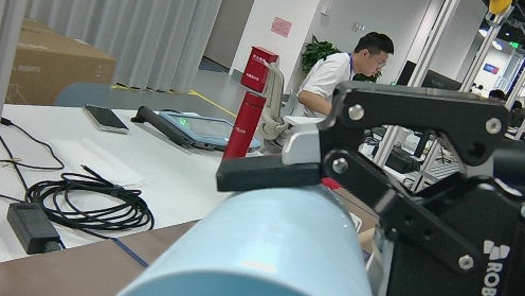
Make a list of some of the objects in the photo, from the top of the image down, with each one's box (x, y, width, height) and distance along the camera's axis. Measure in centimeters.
- black smartphone: [85, 105, 44, 29], 136.5 cm
- coiled black cable: [25, 166, 130, 73], 94.9 cm
- black power adapter: [6, 203, 56, 52], 76.7 cm

